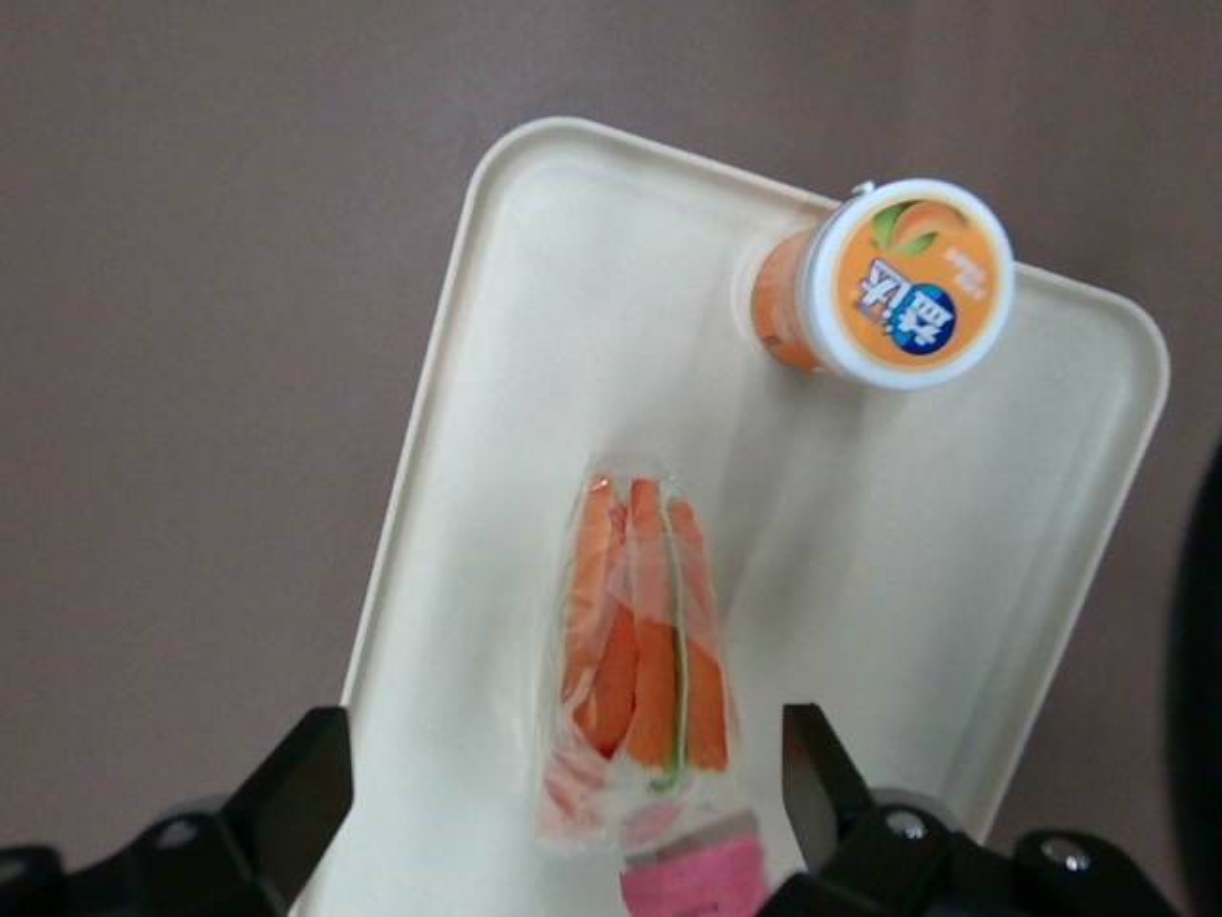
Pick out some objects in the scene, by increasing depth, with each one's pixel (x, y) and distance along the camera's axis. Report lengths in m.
- bagged crab stick: [652, 738]; 0.185 m
- orange gum container: [909, 283]; 0.188 m
- bagged crab stick: [707, 702]; 0.194 m
- bagged crab stick: [600, 640]; 0.198 m
- white plastic tray: [919, 568]; 0.289 m

